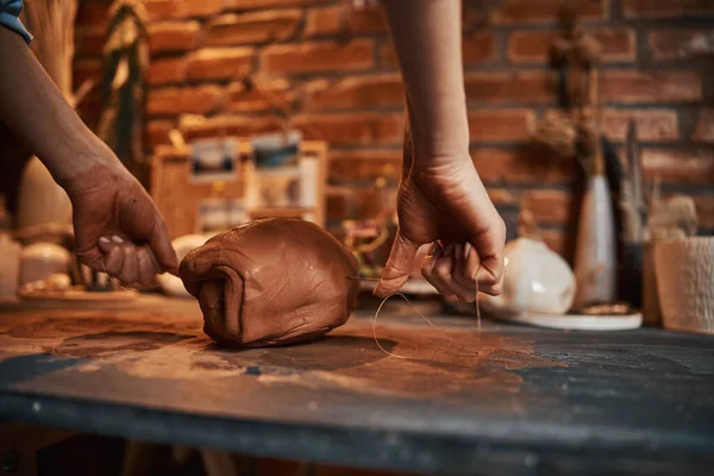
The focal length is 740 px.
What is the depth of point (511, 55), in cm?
117.0
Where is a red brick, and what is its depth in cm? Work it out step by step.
Location: (545, 38)
Edge pixels: (508, 47), (634, 43)
Size in the image = √((634 − 508)² + (47 − 43)²) = 126 px
Real size ≈ 19.8 cm
Distance = focal length × real size ÷ size in the image = 740 × 19.8 ÷ 126 = 116.3 cm
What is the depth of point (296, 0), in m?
1.28
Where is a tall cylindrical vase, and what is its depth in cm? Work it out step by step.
Location: (596, 246)
Edge pixels: (594, 302), (597, 175)
Size in the image = √((597 − 594)² + (302 − 175)²) = 127 px
Real size ≈ 18.0 cm
Distance = focal length × real size ÷ size in the image = 740 × 18.0 ÷ 127 = 104.9 cm
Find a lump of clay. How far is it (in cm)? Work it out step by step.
Location: (270, 283)
Edge pixels: (187, 286), (358, 281)
Size in the image = √((358 − 187)² + (286 − 281)²) = 171 px
Real size ≈ 16.8 cm
Distance = focal length × real size ÷ size in the image = 740 × 16.8 ÷ 171 = 72.7 cm
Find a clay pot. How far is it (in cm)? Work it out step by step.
Location: (686, 283)
Edge pixels: (682, 238), (690, 331)
Size in the image = √((690 − 682)² + (331 − 238)²) = 93 px
Real size ≈ 11.0 cm
Distance = focal length × real size ÷ size in the image = 740 × 11.0 ÷ 93 = 87.5 cm
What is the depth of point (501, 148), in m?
1.17
